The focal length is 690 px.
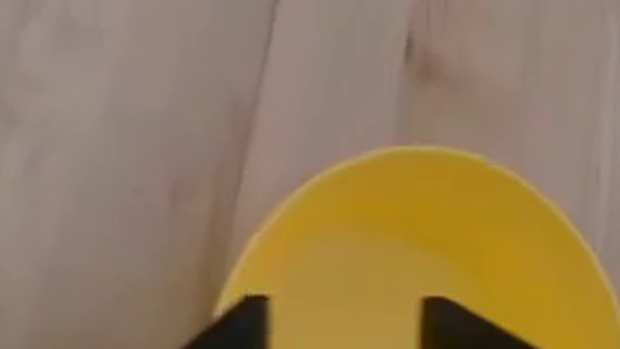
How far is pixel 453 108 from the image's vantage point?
261mm

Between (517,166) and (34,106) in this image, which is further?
(517,166)

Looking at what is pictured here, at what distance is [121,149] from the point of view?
0.20 metres

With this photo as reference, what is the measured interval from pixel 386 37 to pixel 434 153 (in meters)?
0.06

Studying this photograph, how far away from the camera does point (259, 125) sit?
8.70 inches

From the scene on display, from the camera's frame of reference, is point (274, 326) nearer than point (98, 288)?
No

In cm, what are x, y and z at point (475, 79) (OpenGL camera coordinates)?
(6.3, 3.6, -27.0)

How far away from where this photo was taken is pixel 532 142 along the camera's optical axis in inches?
10.86

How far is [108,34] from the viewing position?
0.671 ft

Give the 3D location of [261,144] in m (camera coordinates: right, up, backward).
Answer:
(-0.016, 0.009, -0.220)

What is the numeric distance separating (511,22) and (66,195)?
191mm

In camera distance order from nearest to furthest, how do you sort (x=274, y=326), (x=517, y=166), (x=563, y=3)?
(x=274, y=326)
(x=517, y=166)
(x=563, y=3)

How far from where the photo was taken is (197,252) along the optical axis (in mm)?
201

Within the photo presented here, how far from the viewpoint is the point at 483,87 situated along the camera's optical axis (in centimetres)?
27.0

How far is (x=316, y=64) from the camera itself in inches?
9.32

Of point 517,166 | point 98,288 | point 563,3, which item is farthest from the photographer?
point 563,3

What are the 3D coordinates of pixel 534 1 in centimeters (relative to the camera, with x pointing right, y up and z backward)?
(9.4, 7.3, -29.5)

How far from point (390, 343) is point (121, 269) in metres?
0.09

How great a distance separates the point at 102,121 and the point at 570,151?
18.8 cm

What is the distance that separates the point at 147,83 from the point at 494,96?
138 mm

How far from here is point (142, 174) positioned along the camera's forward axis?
199mm

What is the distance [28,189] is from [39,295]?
29 mm

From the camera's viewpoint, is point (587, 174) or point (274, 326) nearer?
point (274, 326)
